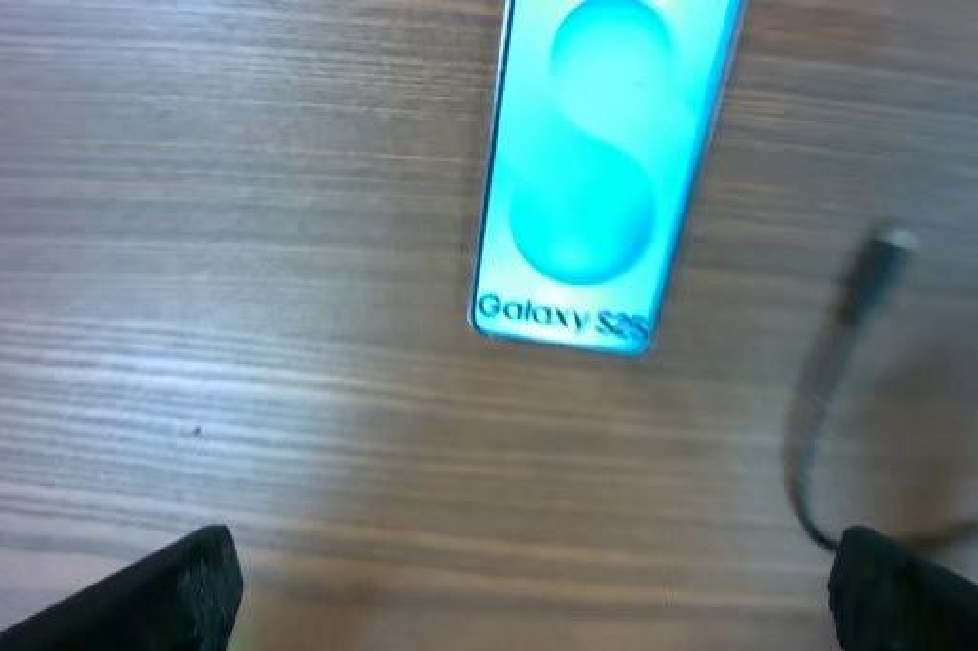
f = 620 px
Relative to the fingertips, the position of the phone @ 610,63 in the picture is higher.
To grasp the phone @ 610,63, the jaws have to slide right.
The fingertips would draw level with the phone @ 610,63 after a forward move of 14.4 centimeters.
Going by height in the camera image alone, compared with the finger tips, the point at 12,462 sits higher.
